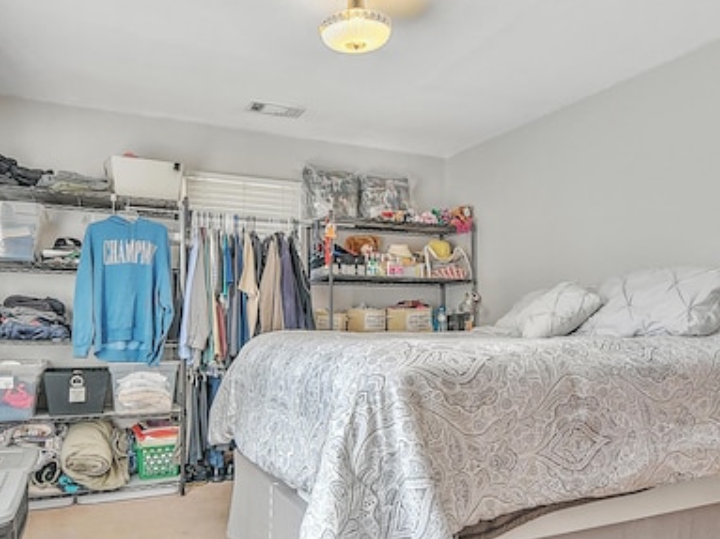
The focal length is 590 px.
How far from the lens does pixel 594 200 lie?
343 centimetres

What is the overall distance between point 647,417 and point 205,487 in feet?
8.76

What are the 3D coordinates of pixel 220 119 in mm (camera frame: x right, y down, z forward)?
(-932, -993, 3976)

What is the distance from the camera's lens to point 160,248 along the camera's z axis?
139 inches

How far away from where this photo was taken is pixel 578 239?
3525mm

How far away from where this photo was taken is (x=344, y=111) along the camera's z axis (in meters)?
3.83

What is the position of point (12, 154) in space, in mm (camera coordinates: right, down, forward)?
(-2099, -684, 3549)

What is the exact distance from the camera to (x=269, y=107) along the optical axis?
376 cm

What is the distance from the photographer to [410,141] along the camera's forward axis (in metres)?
4.51

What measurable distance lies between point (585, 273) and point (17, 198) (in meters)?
3.29

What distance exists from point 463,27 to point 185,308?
7.07 feet

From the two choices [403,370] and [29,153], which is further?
[29,153]

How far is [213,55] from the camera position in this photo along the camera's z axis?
299 centimetres

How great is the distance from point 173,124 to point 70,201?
884mm

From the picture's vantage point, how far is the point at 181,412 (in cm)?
348

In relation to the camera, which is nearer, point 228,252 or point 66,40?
point 66,40

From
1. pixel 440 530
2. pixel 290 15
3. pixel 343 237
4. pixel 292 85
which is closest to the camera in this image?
pixel 440 530

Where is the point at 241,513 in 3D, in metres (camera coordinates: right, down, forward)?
(-0.53, 1.08, 2.50)

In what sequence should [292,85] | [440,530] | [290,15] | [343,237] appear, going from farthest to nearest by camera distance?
[343,237]
[292,85]
[290,15]
[440,530]

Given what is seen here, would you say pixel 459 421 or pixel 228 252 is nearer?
pixel 459 421

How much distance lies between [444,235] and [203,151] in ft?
6.41

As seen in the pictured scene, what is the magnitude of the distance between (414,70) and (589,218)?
1.32 meters

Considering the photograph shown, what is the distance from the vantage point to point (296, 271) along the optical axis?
3823 millimetres
